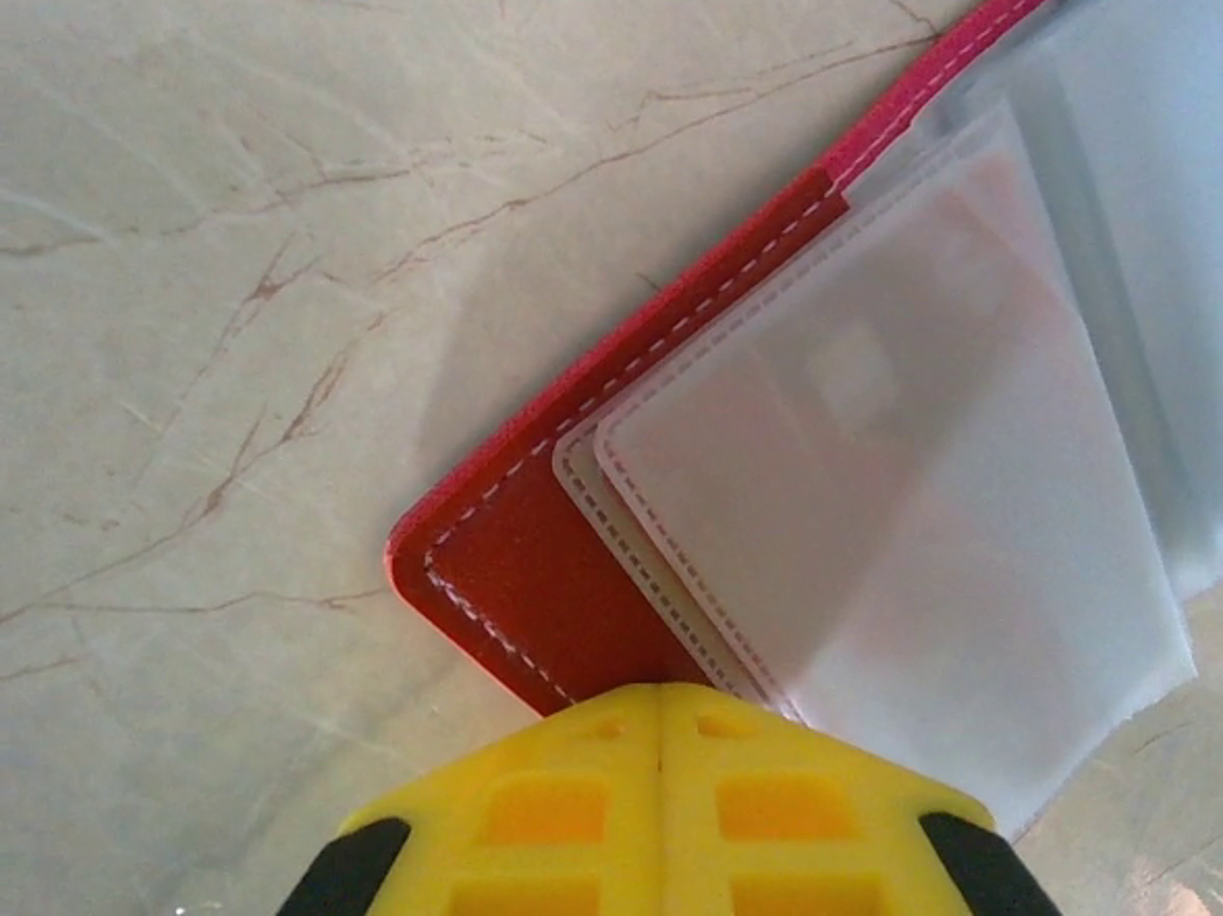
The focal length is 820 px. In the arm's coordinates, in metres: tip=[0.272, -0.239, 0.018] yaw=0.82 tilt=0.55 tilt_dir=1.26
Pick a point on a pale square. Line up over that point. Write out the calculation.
Pale square: pixel (852, 364)
Where the gripper would land: (646, 714)
Offset right in the image ≈ 0.018 m
Offset up in the image ≈ 0.042 m
Image right, in the arm's axes = (cos(yaw), sin(yaw)) = (cos(0.82), sin(0.82)) = (0.682, 0.731)
Image up, in the arm's axes = (-sin(yaw), cos(yaw)) = (-0.731, 0.682)
Move = offset right × image right + offset up × image up = 0.018 × (0.682, 0.731) + 0.042 × (-0.731, 0.682) = (-0.018, 0.042) m
Goal = tip + move = (0.272, -0.239) + (-0.018, 0.042) = (0.254, -0.197) m
Length of the move = √((-0.018)² + 0.042²) = 0.046 m
Lined up already (within 0.02 m)? 0.046 ≥ 0.02, so no
